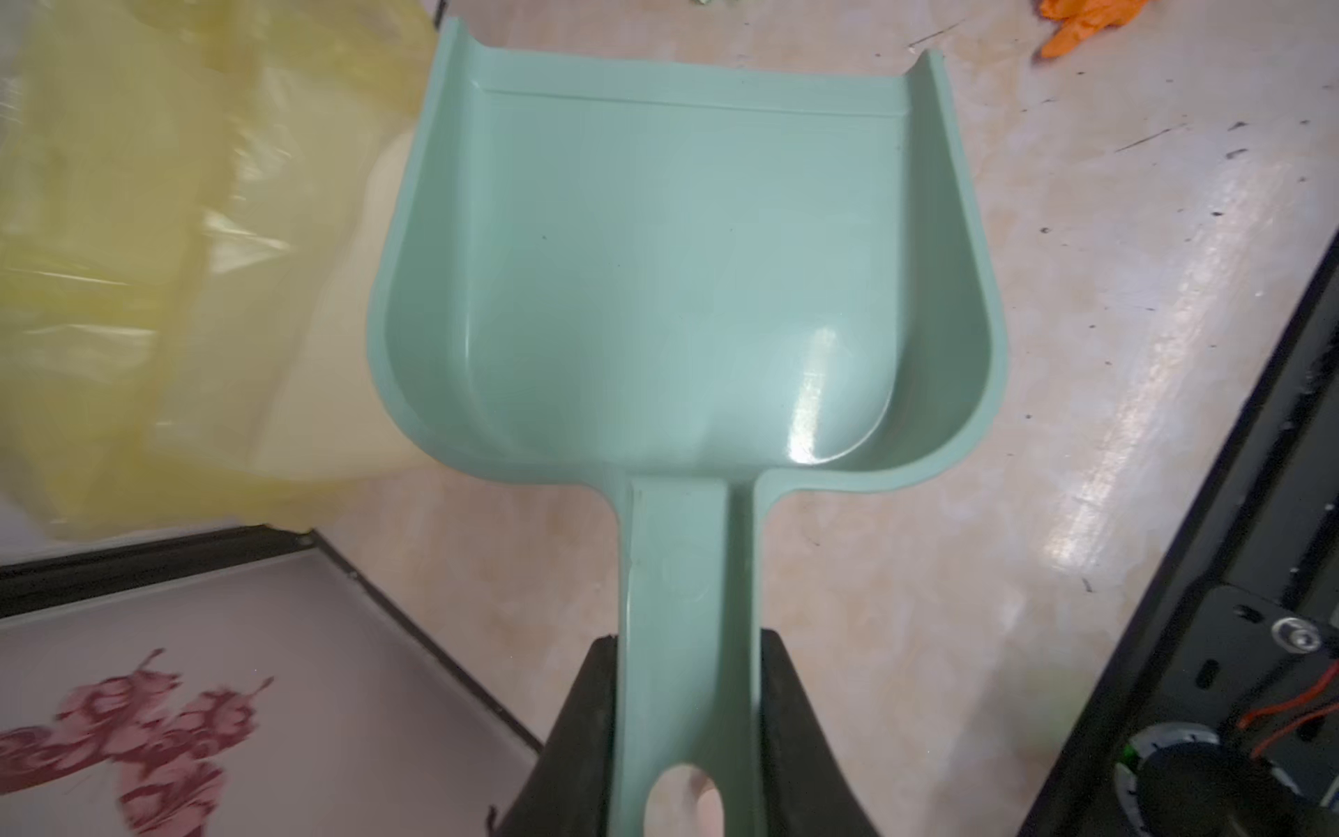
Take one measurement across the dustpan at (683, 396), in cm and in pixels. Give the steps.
True span ≈ 17.2 cm
Opposite edges: (659, 774), (704, 67)
Span in pixels = √((704 - 659)² + (774 - 67)²) = 708 px
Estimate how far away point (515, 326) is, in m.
0.135
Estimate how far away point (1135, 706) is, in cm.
25.3
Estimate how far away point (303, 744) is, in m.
0.405
